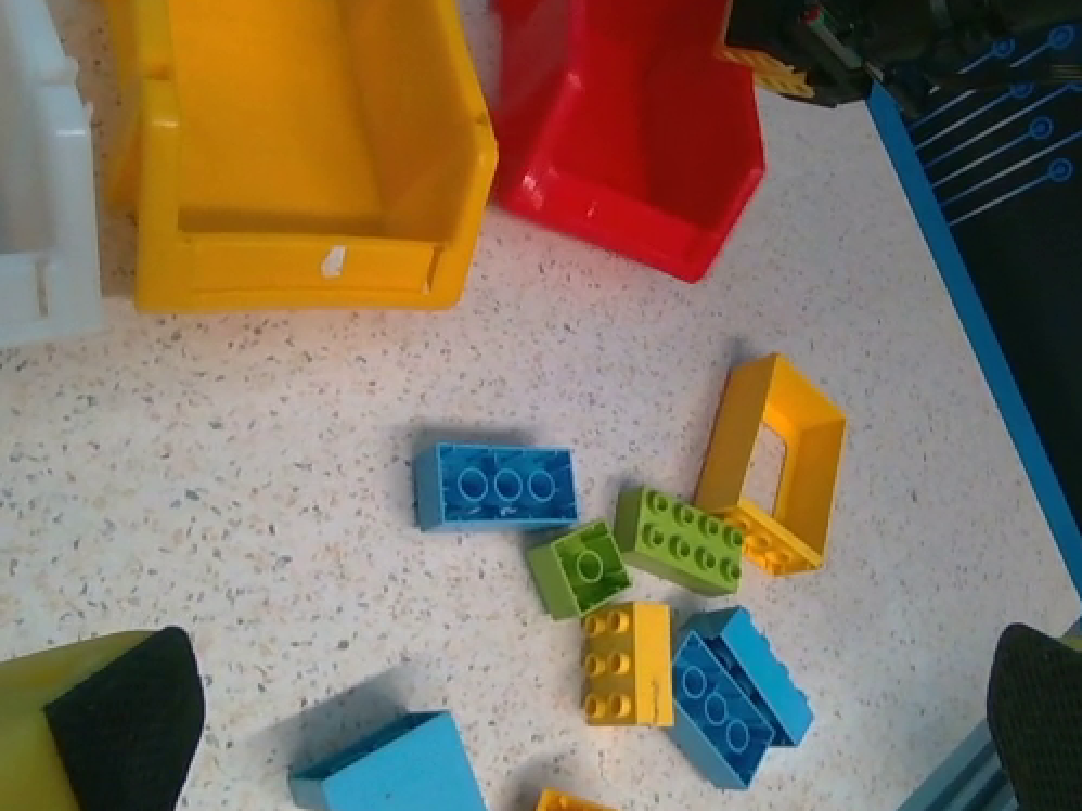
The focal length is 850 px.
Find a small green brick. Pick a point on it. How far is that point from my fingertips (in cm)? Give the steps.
Where the fingertips would meet: pixel (596, 679), depth ≈ 9.3 cm
Small green brick: pixel (684, 545), depth ≈ 38.3 cm
Forward = object depth - fingertip depth = 38.3 - 9.3 = 29.0 cm
Right of the fingertips ≈ 4.3 cm
Down from the fingertips ≈ 4.5 cm
Total distance = √(forward² + right² + down²) = √(29.0² + 4.3² + 4.5²) = 29.7 cm
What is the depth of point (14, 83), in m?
0.236
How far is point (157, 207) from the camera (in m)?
0.255
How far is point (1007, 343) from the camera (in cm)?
70.4
